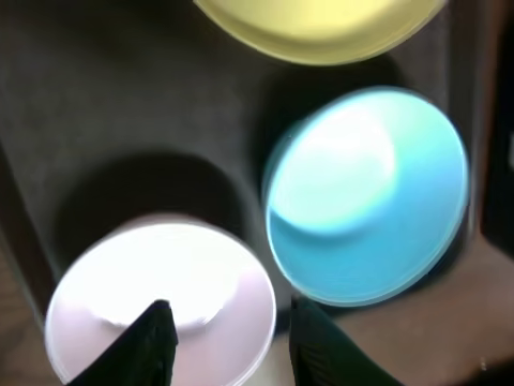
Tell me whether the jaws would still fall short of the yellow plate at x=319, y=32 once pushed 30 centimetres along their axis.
No
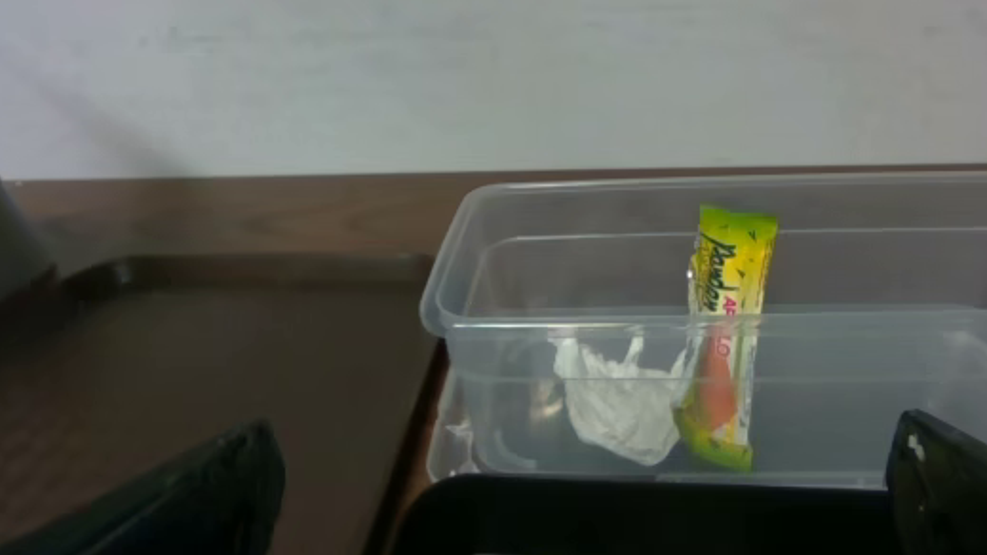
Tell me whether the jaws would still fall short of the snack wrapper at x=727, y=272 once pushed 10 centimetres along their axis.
Yes
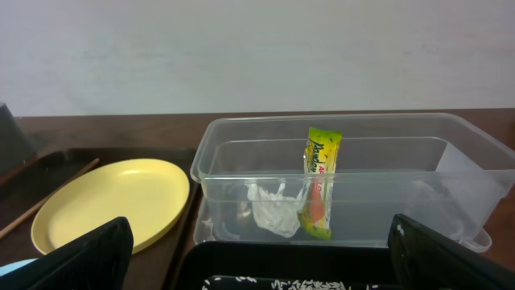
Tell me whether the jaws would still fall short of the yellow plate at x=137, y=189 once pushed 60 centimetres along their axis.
No
